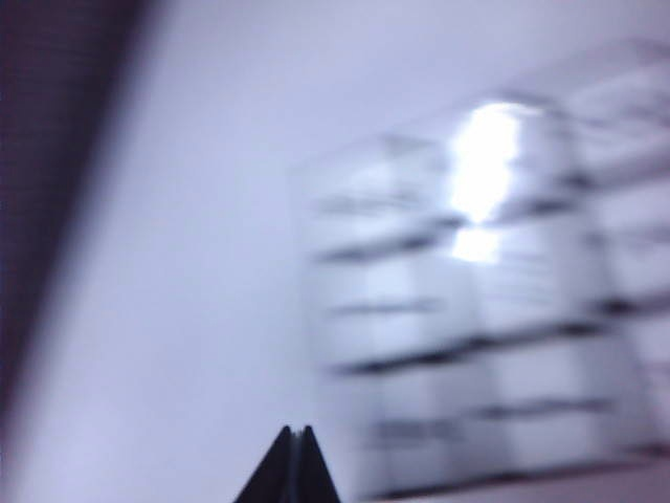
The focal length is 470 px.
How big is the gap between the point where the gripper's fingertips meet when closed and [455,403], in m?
0.049

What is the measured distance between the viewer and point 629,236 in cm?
11.8

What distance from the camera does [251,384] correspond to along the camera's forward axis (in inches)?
5.81

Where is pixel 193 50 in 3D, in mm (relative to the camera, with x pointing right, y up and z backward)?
(-57, 77, -185)

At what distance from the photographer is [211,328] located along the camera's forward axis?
157mm

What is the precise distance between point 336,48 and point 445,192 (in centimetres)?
6.5

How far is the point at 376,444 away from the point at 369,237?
5.8 cm

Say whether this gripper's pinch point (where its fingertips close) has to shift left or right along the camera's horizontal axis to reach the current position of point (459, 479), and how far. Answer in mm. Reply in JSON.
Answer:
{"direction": "right", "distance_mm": 39}

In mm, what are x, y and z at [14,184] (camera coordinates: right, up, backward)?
(-122, 24, -178)

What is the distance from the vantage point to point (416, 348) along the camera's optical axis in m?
0.132

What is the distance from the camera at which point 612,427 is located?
0.112 meters

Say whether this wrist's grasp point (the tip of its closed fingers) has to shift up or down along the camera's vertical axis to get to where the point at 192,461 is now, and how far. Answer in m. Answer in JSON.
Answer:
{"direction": "down", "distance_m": 0.029}

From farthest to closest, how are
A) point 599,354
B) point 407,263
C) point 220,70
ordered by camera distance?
point 220,70
point 407,263
point 599,354

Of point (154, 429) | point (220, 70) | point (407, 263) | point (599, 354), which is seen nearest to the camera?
point (599, 354)

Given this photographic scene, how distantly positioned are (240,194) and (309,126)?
0.108 ft

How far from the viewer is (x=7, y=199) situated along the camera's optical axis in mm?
177

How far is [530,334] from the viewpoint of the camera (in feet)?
0.400

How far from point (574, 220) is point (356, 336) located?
6.6cm

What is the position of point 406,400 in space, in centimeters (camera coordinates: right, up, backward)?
(1.8, -4.1, -13.0)

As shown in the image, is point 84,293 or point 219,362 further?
point 84,293

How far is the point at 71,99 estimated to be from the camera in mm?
180

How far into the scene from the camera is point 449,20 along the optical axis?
0.147m

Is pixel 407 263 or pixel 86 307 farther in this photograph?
pixel 86 307

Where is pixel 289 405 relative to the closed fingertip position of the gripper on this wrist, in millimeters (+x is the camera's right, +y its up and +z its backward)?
(-6, -9, -46)

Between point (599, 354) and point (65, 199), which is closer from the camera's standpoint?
point (599, 354)

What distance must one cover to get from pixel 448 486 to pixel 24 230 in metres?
0.166
